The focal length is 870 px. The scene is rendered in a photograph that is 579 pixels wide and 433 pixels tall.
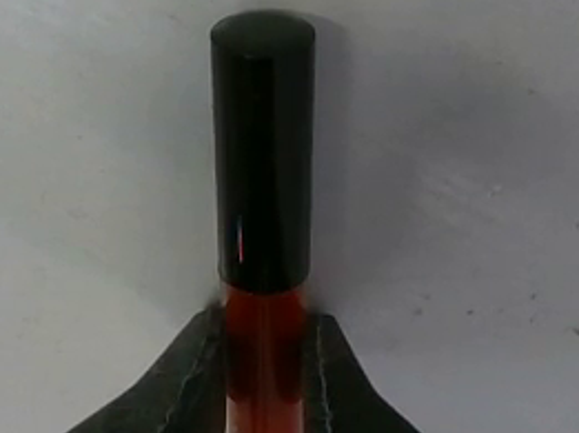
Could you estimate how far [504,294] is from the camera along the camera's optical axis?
143 mm

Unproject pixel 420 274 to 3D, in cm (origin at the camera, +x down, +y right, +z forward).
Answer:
(0.9, 2.1, 14.0)

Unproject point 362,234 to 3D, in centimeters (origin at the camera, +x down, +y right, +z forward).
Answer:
(0.3, 1.1, 13.6)

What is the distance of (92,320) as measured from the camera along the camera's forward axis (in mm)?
148

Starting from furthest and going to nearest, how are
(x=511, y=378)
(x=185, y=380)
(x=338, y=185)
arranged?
(x=511, y=378) → (x=338, y=185) → (x=185, y=380)

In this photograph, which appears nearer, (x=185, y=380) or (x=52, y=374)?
(x=185, y=380)

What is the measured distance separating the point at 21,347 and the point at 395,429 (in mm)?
83

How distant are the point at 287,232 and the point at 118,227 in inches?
1.12

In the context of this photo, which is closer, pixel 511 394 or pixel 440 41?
pixel 440 41

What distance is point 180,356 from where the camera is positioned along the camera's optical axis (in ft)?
0.40

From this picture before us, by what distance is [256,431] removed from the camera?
14.9 cm

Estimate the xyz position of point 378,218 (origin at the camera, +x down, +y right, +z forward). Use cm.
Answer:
(0.0, 1.4, 13.4)

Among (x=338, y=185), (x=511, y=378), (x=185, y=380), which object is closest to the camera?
(x=185, y=380)

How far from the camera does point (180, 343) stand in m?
0.13

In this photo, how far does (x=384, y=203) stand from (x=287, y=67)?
0.104ft

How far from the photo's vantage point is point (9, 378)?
157mm

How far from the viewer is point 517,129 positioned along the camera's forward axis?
0.407 feet

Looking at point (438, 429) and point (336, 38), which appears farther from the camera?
point (438, 429)

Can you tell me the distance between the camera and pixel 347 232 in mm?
135

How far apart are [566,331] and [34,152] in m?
0.09

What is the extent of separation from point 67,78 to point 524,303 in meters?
0.08

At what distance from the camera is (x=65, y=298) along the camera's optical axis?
145 mm

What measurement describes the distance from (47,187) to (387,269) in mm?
54
